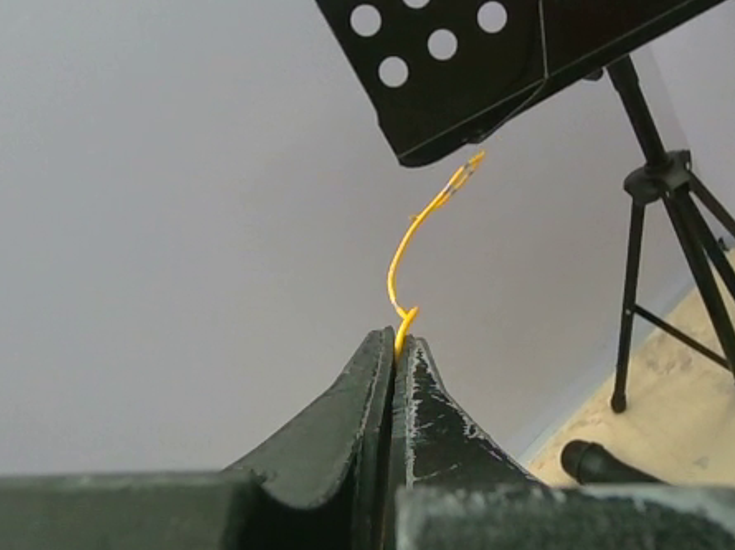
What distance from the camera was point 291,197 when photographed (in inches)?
25.75

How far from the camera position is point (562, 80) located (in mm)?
480

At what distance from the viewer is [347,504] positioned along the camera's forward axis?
0.200 feet

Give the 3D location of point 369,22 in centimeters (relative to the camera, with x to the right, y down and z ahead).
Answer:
(0.1, -18.9, 47.6)

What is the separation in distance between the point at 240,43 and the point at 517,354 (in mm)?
477

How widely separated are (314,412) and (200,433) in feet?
1.958

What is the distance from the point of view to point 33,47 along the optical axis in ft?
1.806

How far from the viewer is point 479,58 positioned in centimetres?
48.2

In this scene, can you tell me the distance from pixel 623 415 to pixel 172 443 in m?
0.504

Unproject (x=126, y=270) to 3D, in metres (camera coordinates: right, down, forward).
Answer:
(-0.217, -0.005, 0.608)

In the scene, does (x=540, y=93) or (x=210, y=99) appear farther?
(x=210, y=99)

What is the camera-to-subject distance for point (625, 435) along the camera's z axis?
725 millimetres

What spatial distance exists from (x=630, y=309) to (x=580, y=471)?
7.10 inches

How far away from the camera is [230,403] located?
2.188 feet

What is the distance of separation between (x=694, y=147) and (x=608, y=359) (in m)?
0.328

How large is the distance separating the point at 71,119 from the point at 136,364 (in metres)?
0.227

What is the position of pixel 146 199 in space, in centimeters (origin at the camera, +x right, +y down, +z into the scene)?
(-19.9, -7.0, 60.3)

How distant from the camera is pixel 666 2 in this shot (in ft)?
1.500

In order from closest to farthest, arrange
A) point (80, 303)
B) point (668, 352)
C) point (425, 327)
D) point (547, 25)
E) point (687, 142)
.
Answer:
1. point (547, 25)
2. point (80, 303)
3. point (425, 327)
4. point (668, 352)
5. point (687, 142)

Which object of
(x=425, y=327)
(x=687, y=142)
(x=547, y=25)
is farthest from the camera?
(x=687, y=142)

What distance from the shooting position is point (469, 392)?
0.772m

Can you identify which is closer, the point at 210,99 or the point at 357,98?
the point at 210,99

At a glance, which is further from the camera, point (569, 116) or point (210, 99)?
point (569, 116)
